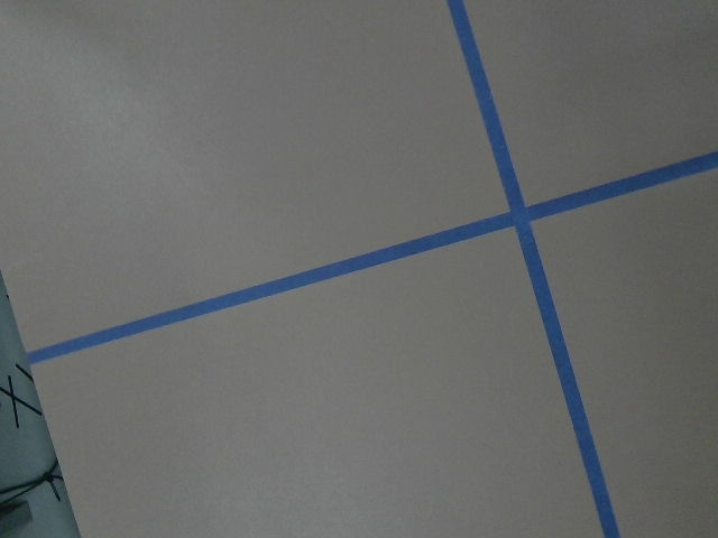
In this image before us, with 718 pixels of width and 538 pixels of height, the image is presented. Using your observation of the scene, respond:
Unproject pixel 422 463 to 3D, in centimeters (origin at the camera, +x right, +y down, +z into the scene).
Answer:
(4.3, 13.2, 35.9)

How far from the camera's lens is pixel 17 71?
1.283 ft

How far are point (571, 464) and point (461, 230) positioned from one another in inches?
6.72

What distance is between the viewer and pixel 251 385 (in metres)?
0.376

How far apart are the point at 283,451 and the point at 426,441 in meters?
0.103

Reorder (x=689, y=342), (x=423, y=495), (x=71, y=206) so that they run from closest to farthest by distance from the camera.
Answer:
(x=689, y=342), (x=423, y=495), (x=71, y=206)

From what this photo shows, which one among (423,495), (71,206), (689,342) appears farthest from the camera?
(71,206)

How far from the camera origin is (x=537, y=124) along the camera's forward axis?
0.334 meters

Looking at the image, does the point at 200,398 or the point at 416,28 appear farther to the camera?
the point at 200,398

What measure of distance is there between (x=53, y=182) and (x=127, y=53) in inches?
4.37

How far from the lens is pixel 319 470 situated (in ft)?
1.219

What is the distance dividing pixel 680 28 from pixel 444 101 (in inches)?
5.81

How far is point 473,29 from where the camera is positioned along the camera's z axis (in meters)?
0.337

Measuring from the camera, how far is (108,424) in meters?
0.396

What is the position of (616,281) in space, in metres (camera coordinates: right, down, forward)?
(0.164, 0.006, 0.333)

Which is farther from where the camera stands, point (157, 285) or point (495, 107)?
point (157, 285)

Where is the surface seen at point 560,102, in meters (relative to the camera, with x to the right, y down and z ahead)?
(0.128, -0.108, 0.331)

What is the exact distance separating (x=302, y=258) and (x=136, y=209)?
0.130 m

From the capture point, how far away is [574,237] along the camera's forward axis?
1.100ft

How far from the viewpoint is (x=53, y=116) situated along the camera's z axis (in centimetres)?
38.8

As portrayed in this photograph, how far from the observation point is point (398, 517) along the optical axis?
0.364 m

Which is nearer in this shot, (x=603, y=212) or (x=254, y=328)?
(x=603, y=212)

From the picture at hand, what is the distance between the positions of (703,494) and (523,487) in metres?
0.112
